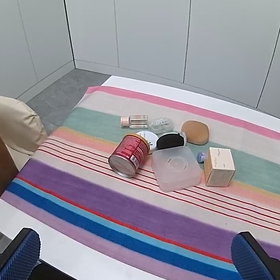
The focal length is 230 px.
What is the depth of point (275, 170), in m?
0.428
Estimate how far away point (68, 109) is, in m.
1.341
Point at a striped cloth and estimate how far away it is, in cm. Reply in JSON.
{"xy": [132, 207], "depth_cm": 38.9}
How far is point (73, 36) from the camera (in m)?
1.470
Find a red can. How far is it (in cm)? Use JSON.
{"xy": [128, 154], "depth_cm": 39.5}
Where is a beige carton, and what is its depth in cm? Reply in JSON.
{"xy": [219, 166], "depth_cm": 37.4}
